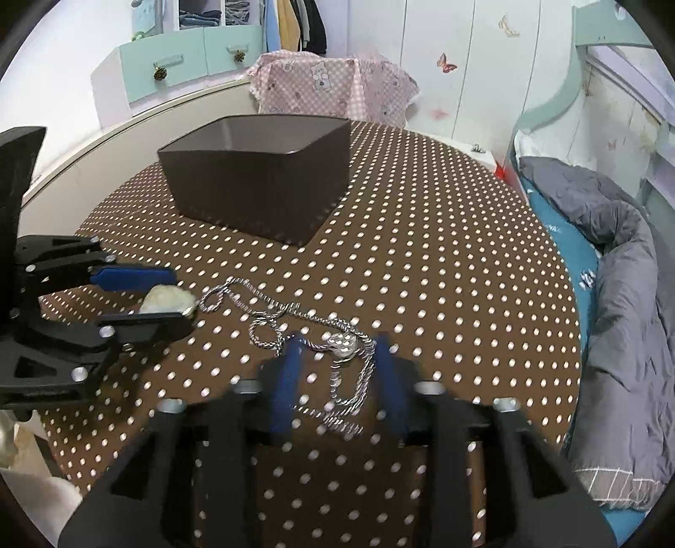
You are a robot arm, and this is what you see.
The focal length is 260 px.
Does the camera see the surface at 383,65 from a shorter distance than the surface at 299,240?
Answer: no
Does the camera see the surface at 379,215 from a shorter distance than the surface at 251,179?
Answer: no
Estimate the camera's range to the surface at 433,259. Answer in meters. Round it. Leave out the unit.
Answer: 0.17
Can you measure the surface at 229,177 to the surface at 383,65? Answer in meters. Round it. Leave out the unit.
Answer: 1.20
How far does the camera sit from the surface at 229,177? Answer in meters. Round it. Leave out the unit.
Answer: 0.15
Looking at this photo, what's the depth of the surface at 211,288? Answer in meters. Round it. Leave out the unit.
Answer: 0.15
